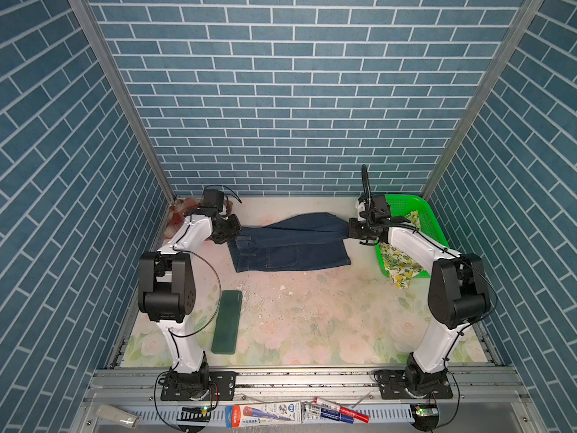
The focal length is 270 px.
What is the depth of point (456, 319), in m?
0.504
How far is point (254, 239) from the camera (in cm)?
97.0
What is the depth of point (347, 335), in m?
0.847
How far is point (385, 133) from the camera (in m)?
1.030
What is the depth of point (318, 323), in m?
0.871
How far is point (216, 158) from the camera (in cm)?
111.9
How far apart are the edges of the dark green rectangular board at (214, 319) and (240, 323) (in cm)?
8.7
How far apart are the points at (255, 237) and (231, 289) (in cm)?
20.1
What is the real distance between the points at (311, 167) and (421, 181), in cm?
52.1
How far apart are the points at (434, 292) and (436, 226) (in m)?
0.581
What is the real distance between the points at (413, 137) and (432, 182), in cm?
26.9
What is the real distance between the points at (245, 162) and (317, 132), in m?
0.329
